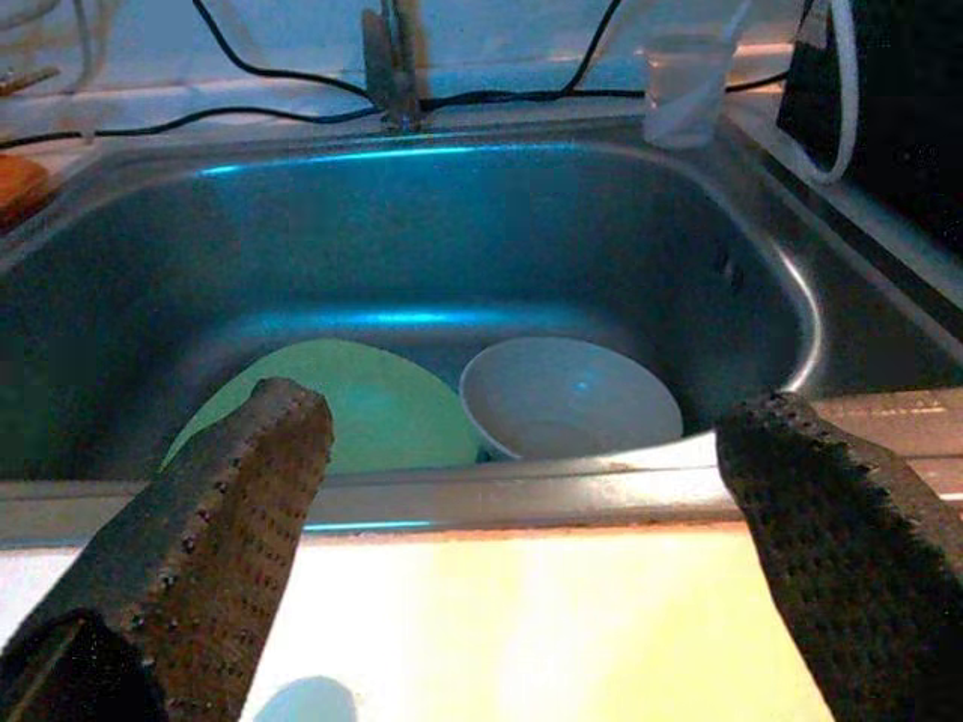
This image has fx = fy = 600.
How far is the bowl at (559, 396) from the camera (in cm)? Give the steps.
Real size: about 15.9 cm
Endpoints: (462, 403), (667, 389)
Apparent size = sqrt((667 - 462)^2 + (403 - 389)^2) = 205 px
Depth = focal length * real size / apparent size = 600 * 15.9 / 205 = 46.5 cm
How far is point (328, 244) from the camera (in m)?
0.54
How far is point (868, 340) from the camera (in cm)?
26.4
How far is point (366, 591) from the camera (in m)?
0.18
